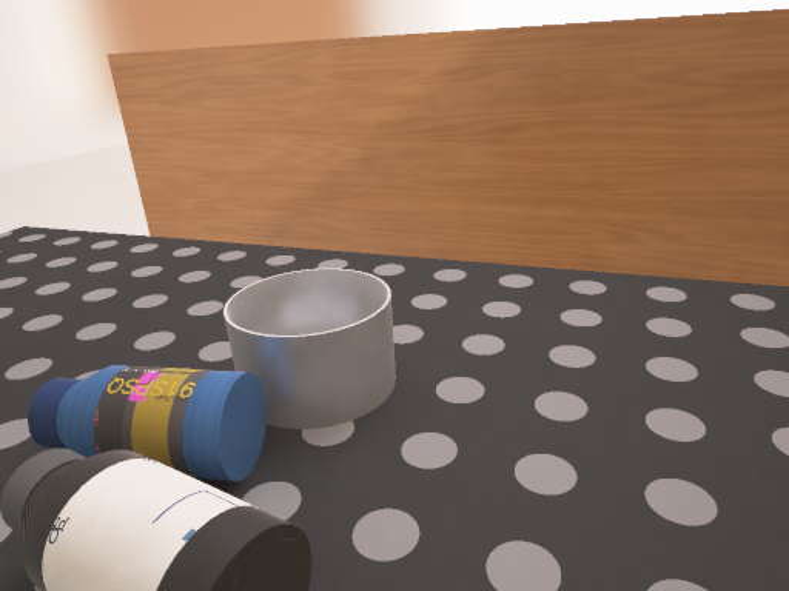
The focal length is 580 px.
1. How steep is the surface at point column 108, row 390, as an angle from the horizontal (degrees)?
About 24 degrees.
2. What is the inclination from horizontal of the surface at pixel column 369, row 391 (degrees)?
About 89 degrees.
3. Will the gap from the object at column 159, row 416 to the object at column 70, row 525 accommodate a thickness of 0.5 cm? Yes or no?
Yes.
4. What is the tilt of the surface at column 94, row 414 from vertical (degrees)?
About 38 degrees.
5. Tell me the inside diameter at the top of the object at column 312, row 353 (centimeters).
About 7.9 cm.
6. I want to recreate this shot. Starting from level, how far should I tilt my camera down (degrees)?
About 24 degrees.
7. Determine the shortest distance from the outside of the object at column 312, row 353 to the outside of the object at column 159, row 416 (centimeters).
About 0.7 cm.
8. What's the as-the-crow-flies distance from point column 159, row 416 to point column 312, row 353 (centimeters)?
About 6.6 cm.
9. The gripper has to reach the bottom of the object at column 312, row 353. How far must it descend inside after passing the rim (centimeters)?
About 4.5 cm.
